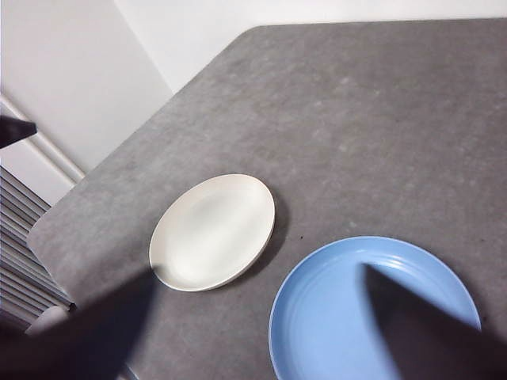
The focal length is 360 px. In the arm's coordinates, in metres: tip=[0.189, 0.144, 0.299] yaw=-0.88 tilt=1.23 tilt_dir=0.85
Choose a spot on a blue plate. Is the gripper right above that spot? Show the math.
Blue plate: pixel (325, 336)
Going straight down, the gripper lands: below the picture
Offset right in the picture: about -0.041 m
Offset up in the picture: about 0.100 m
Picture right, in the arm's axes = (cos(yaw), sin(yaw)) = (cos(-0.88), sin(-0.88)) = (0.637, -0.771)
Picture up, in the arm's axes = (-sin(yaw), cos(yaw)) = (0.771, 0.637)
Move = offset right * picture right + offset up * picture up = -0.041 * (0.637, -0.771) + 0.100 * (0.771, 0.637) = (0.051, 0.095) m
Target = tip + move = (0.189, 0.144) + (0.051, 0.095) = (0.240, 0.239) m
Distance to move = sqrt(0.051^2 + 0.095^2) = 0.108 m
Lined up (within 0.02 m)? 0.108 >= 0.02, so no
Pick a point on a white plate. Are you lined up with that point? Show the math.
White plate: pixel (211, 233)
Going straight down, the gripper lands: below the picture
Offset right in the picture: about -0.189 m
Offset up in the picture: about 0.278 m
Picture right, in the arm's axes = (cos(yaw), sin(yaw)) = (cos(-0.88), sin(-0.88)) = (0.637, -0.771)
Picture up, in the arm's axes = (-sin(yaw), cos(yaw)) = (0.771, 0.637)
Move = offset right * picture right + offset up * picture up = -0.189 * (0.637, -0.771) + 0.278 * (0.771, 0.637) = (0.094, 0.323) m
Target = tip + move = (0.189, 0.144) + (0.094, 0.323) = (0.283, 0.467) m
Distance to move = sqrt(0.094^2 + 0.323^2) = 0.336 m
Lined up (within 0.02 m)? 0.336 >= 0.02, so no
